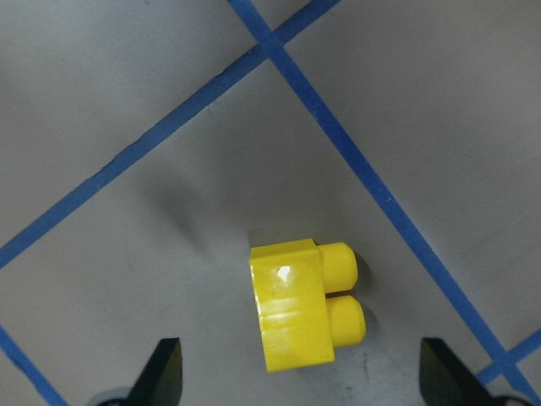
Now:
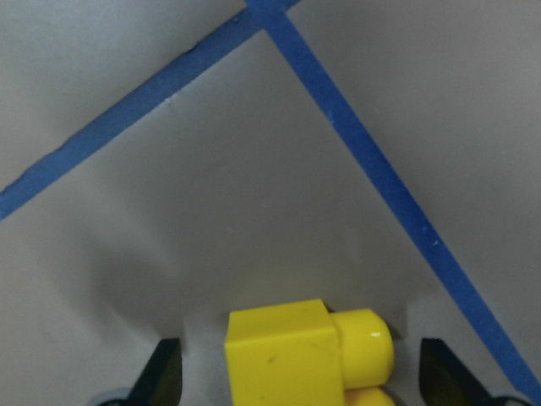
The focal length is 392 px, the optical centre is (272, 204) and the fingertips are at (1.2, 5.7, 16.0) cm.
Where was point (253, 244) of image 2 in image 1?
[266, 202]
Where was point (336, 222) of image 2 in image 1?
[320, 186]
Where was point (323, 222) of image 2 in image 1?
[312, 186]
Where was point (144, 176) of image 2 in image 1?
[192, 158]
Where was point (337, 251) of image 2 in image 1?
[322, 206]
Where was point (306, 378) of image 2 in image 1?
[300, 282]
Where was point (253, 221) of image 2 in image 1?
[265, 186]
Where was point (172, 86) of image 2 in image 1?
[209, 98]
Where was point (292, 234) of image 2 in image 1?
[292, 195]
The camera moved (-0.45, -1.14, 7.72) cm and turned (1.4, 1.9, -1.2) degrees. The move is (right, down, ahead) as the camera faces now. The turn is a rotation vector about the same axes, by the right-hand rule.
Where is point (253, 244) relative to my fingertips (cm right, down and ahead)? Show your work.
Same point in image 1: (266, 202)
Lens distortion: small
Corrected for the turn = (266, 202) rotated by (-1.4, -1.9, 1.2) degrees = (253, 211)
Disparity in y = 211 - 244 = -33 px
Pixels from centre = 211 - 204 = 7 px
Depth = (focal length · move down - pixels from centre · move ahead) / disparity = (392 · (-1.14) - 7 · 7.72) / (-33) = (-446.88 - 54.04) / (-33) = -500.92 / (-33) = 15.2 cm
Right of the camera = (x - centre x) · depth / focal length = (253 - 272) · 15.2 / 392 = -0.7 cm
Down from the camera = (y - centre y) · depth / focal length = (244 - 204) · 15.2 / 392 = 1.6 cm
Offset = (right, down, depth) - fingertips = (-0.7, 1.6, 15.2) - (1.2, 5.7, 16.0) = (-1.9, -4.1, -0.8) cm
Between the fingers? no
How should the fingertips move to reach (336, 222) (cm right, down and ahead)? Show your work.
Same point in image 1: (320, 186)
Lens distortion: small
Corrected for the turn = (320, 186) rotated by (-1.4, -1.9, 1.2) degrees = (307, 197)
Disparity in x = 307 - 336 = -29 px
Pixels from centre = 307 - 272 = 35 px
Depth = (focal length · move right - pixels from centre · move ahead) / disparity = (392 · (-0.45) - 35 · 7.72) / (-29) = (-176.4 - 270.2) / (-29) = -446.6 / (-29) = 15.4 cm
Right of the camera = (x - centre x) · depth / focal length = (336 - 272) · 15.4 / 392 = 2.5 cm
Down from the camera = (y - centre y) · depth / focal length = (222 - 204) · 15.4 / 392 = 0.7 cm
Offset = (right, down, depth) - fingertips = (2.5, 0.7, 15.4) - (1.2, 5.7, 16.0) = (1.3, -5.0, -0.6) cm
Between the fingers? no
